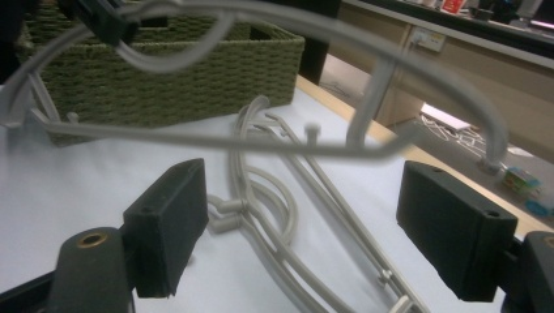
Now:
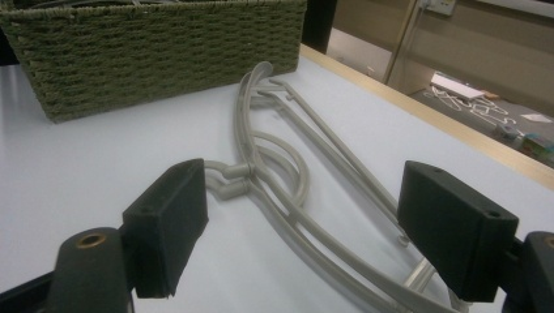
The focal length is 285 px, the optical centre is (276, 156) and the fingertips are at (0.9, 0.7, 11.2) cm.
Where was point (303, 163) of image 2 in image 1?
[293, 200]
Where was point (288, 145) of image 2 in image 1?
[280, 182]
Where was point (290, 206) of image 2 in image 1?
[277, 242]
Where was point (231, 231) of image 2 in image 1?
[222, 265]
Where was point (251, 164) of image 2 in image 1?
[244, 201]
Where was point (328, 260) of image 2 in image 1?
[311, 298]
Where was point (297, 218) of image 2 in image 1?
[284, 255]
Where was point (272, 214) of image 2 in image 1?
[261, 250]
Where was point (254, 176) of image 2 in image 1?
[246, 212]
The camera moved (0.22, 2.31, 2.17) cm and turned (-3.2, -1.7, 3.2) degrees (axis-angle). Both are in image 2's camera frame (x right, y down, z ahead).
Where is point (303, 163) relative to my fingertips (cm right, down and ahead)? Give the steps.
Match in image 1: (293, 200)
Lens distortion: small
With the camera's turn undone = (293, 200) rotated by (3.2, 1.7, -3.2) degrees = (303, 183)
Parallax in y = 183 − 163 = 20 px
Pixels from centre = 183 − 156 = 27 px
Depth = (focal length × move down − pixels from centre × move ahead) ÷ parallax = (285 × 2.31 − 27 × 2.17) ÷ 20 = (658.35 − 58.59) ÷ 20 = 599.76 ÷ 20 = 30.0 cm
Right of the camera = (x − centre x) × depth ÷ focal length = (303 − 276) × 30.0 ÷ 285 = 2.8 cm
Down from the camera = (y − centre y) × depth ÷ focal length = (163 − 156) × 30.0 ÷ 285 = 0.7 cm
Offset = (right, down, depth) − fingertips = (2.8, 0.7, 30.0) − (0.9, 0.7, 11.2) = (1.9, 0.0, 18.8) cm
Would closing now pinch that exact spot? no
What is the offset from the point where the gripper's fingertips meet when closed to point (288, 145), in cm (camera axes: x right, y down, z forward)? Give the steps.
Match in image 1: (280, 182)
Lens distortion: small
With the camera's turn undone = (280, 182) rotated by (3.2, 1.7, -3.2) degrees = (289, 166)
Parallax in y = 166 − 145 = 21 px
Pixels from centre = 166 − 156 = 10 px
Depth = (focal length × move down − pixels from centre × move ahead) ÷ parallax = (285 × 2.31 − 10 × 2.17) ÷ 21 = (658.35 − 21.7) ÷ 21 = 636.65 ÷ 21 = 30.3 cm
Right of the camera = (x − centre x) × depth ÷ focal length = (288 − 276) × 30.3 ÷ 285 = 1.3 cm
Down from the camera = (y − centre y) × depth ÷ focal length = (145 − 156) × 30.3 ÷ 285 = -1.2 cm
Offset = (right, down, depth) − fingertips = (1.3, -1.2, 30.3) − (0.9, 0.7, 11.2) = (0.4, -1.9, 19.1) cm
Would closing now pinch that exact spot? no
